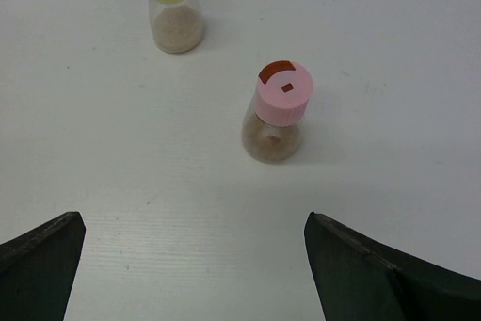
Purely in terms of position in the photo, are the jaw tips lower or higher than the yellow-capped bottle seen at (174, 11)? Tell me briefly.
In the photo, the jaw tips appear lower than the yellow-capped bottle seen at (174, 11).

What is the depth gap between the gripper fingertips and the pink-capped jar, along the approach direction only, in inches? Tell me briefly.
Approximately 6.6 in.

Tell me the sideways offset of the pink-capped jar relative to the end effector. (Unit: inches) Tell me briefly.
Roughly 2.9 in to the right for the pink-capped jar.

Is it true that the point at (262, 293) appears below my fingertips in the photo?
Yes.

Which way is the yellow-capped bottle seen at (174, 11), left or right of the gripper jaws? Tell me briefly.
Going by the photo, left.

